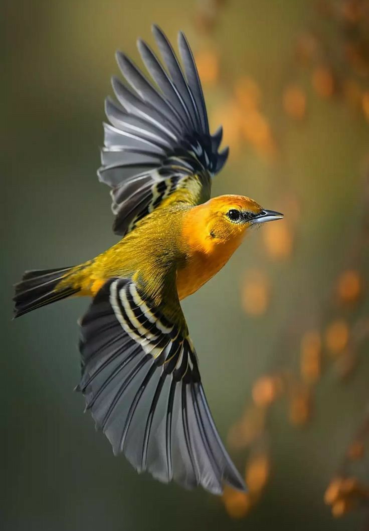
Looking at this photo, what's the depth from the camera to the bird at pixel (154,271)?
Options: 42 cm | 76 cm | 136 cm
42 cm
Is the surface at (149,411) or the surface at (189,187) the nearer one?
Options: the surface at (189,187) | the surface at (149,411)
the surface at (149,411)
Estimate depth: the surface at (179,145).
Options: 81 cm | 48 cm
48 cm
